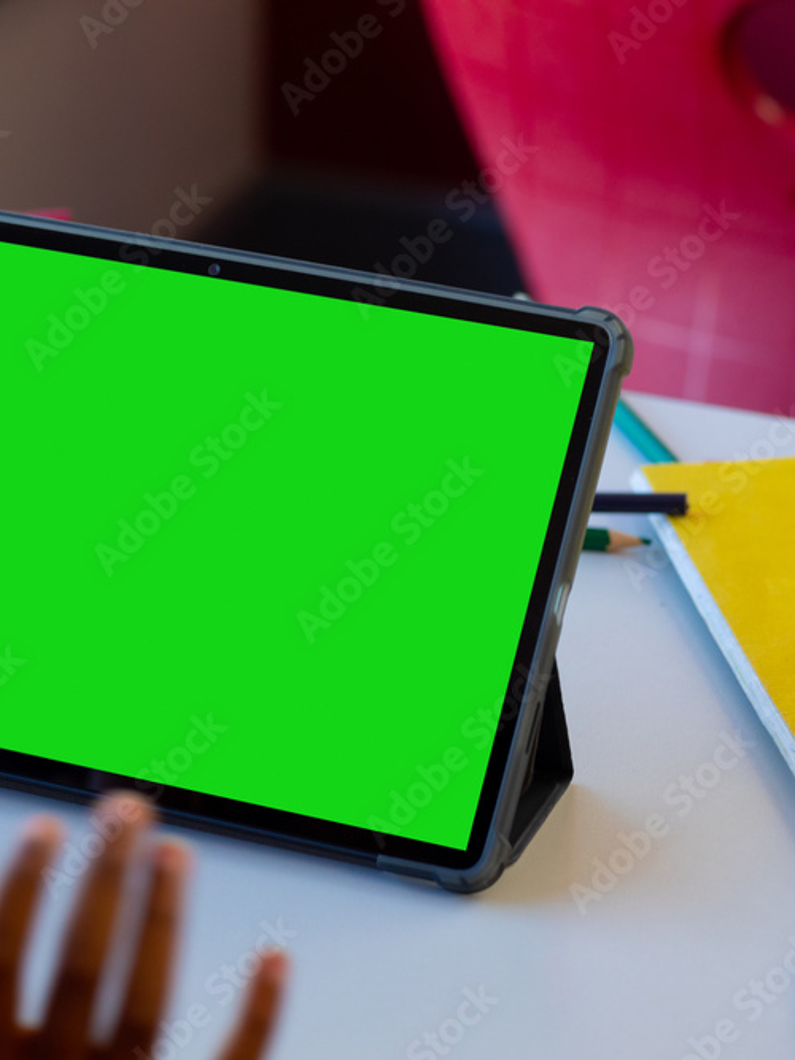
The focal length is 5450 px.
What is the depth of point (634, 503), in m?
1.600
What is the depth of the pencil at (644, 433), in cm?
165.5
